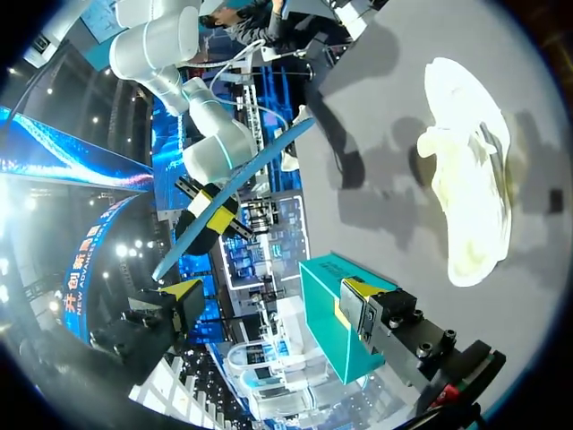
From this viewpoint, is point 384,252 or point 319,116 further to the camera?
point 319,116

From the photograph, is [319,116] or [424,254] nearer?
[424,254]

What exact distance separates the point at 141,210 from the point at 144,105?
11.542 feet

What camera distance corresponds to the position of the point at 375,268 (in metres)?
0.45

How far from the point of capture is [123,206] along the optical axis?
155.32 inches

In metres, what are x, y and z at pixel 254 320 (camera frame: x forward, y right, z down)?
(6.078, -0.930, 3.827)

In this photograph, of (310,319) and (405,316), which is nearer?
(405,316)

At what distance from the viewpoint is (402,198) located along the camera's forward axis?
32.9cm

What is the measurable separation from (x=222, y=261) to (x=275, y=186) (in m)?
4.65

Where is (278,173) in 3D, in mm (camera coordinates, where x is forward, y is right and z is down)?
(2305, -19, -508)

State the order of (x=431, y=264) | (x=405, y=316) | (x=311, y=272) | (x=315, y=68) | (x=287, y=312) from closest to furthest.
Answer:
(x=405, y=316)
(x=431, y=264)
(x=311, y=272)
(x=315, y=68)
(x=287, y=312)

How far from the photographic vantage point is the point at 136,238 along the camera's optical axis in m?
4.41

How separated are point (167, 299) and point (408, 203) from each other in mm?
396

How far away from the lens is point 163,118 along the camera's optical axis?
2111mm

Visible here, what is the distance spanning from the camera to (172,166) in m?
2.13

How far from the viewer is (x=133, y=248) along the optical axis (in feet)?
13.95

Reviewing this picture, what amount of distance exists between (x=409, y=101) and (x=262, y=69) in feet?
8.83

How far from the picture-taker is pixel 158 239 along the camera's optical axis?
547.1 cm

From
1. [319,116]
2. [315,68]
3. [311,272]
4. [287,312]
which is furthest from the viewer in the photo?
[287,312]

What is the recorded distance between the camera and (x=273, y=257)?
239.20 inches

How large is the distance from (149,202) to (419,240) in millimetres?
6719

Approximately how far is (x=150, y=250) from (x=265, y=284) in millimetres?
4066

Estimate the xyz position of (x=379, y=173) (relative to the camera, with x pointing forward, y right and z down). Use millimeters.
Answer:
(388, 228, -95)
